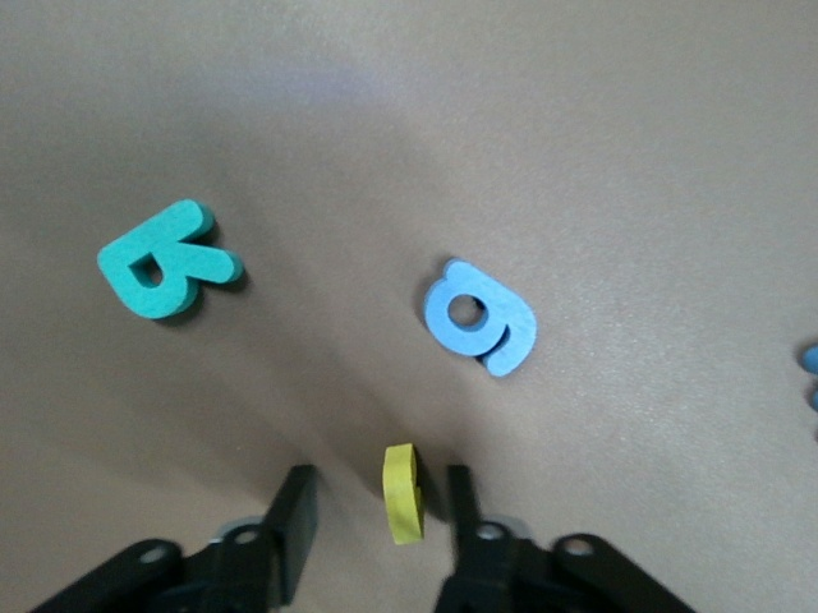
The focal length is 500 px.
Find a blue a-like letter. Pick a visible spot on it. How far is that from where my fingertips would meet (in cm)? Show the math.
Where the fingertips would meet: pixel (379, 488), depth ≈ 16.4 cm
Blue a-like letter: pixel (501, 339), depth ≈ 14.4 cm
Forward = object depth − fingertip depth = 14.4 − 16.4 = -2.0 cm
Right of the fingertips ≈ 3.7 cm
Down from the fingertips ≈ -5.1 cm
Distance = √(forward² + right² + down²) = √((-2.0)² + 3.7² + (-5.1)²) = 6.6 cm
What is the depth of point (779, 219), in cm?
14.2
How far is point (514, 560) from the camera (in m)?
0.106
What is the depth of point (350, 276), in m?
0.145
